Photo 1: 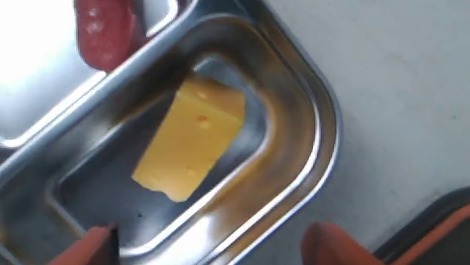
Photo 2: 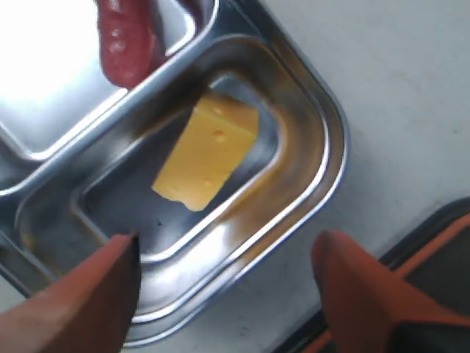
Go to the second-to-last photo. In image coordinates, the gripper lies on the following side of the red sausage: right.
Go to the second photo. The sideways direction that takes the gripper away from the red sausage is right.
